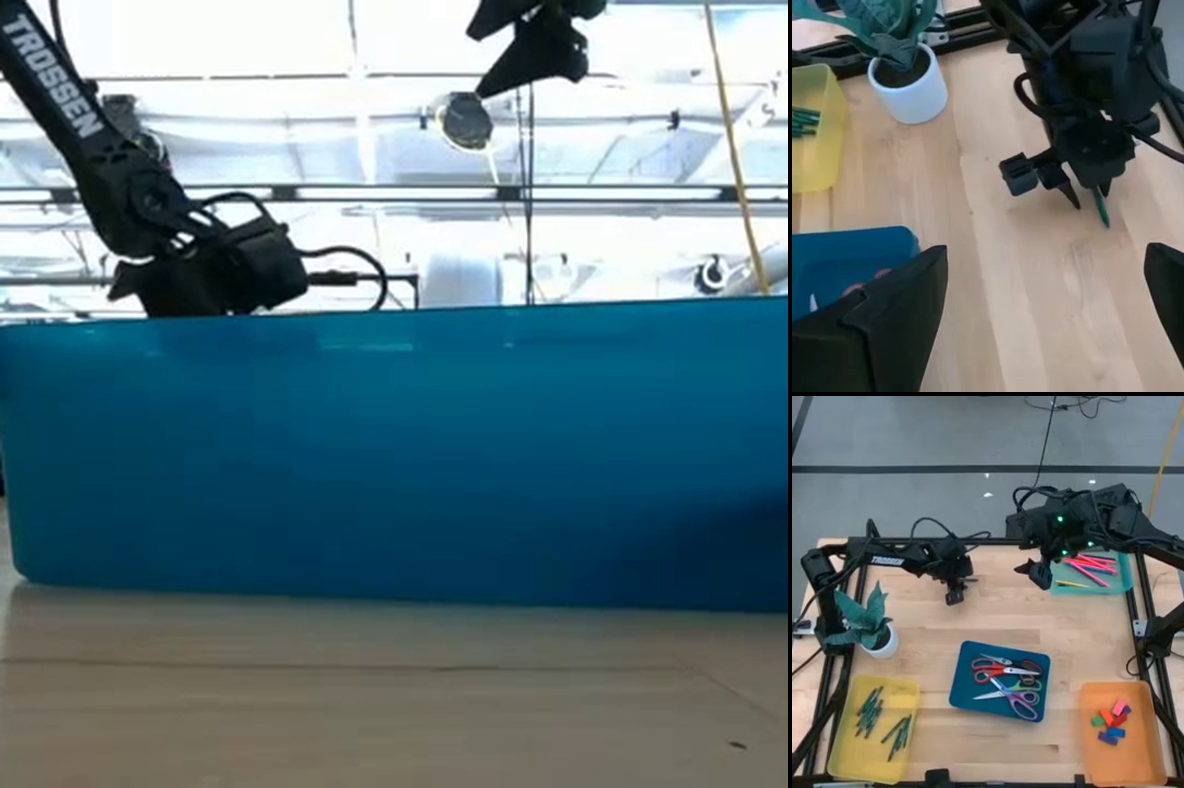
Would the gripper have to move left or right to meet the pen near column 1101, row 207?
right
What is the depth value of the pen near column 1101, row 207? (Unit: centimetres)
approx. 44.0 cm
